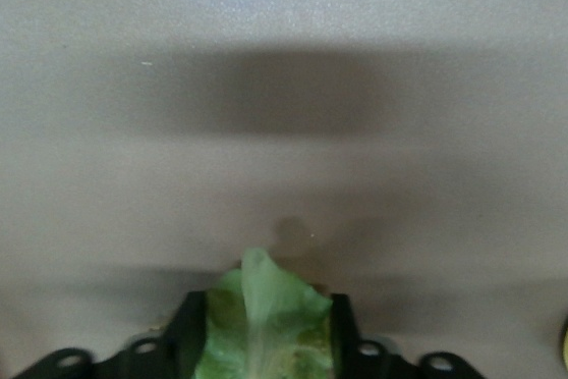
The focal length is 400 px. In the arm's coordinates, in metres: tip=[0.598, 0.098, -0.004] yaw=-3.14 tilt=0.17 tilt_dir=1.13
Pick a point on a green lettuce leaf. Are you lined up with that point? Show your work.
Green lettuce leaf: pixel (265, 364)
Spot straight below the gripper: (269, 315)
Error right in the picture: about 0.000 m
Error up in the picture: about -0.008 m
Picture right, in the arm's axes = (cos(yaw), sin(yaw)) = (cos(-3.14), sin(-3.14)) = (-1.000, -0.002)
Picture up, in the arm's axes = (-sin(yaw), cos(yaw)) = (0.002, -1.000)
Move = error right * picture right + error up * picture up = 0.000 * (-1.000, -0.002) + (-0.008) * (0.002, -1.000) = (0.000, 0.008) m
New position = tip + move = (0.598, 0.098) + (0.000, 0.008) = (0.598, 0.106) m
Distance to move = sqrt(0.000^2 + 0.008^2) = 0.008 m
Lined up (within 0.02 m)? 0.008 < 0.02, so yes
